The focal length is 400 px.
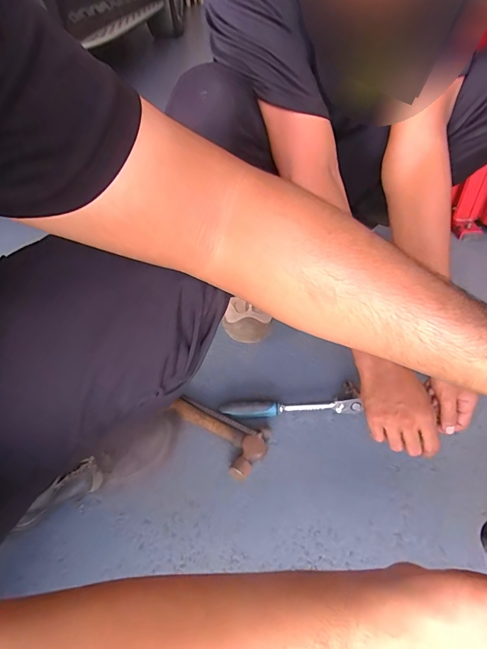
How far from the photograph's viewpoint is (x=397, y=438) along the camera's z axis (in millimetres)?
548

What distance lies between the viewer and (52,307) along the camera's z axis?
13.22 inches

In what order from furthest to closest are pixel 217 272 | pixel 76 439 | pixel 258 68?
pixel 258 68
pixel 76 439
pixel 217 272

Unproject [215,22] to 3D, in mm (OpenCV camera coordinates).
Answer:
(-35, -381, 502)

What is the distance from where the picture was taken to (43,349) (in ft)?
1.11

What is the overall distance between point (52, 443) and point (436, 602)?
0.963ft

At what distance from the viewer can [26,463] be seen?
13.01 inches

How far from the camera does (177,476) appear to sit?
23.84 inches

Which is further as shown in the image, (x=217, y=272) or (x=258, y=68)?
(x=258, y=68)

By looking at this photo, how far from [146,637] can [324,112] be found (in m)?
0.56

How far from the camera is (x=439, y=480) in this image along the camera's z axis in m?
0.59

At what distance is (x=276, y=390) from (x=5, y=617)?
0.55m

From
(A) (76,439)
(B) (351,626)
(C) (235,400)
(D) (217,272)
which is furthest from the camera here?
(C) (235,400)

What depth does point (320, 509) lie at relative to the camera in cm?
57.2

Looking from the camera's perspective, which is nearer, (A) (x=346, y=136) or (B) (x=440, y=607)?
(B) (x=440, y=607)

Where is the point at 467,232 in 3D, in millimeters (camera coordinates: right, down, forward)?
(573, -235, 1019)

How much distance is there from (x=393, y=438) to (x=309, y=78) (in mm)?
484

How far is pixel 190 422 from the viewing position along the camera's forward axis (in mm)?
667

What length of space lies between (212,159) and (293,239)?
2.91 inches

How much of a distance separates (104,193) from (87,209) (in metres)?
0.01

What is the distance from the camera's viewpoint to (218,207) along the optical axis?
25.7cm

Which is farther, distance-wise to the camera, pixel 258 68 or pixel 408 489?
pixel 408 489

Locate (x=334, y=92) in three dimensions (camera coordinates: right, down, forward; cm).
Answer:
(13.4, -34.1, 58.6)
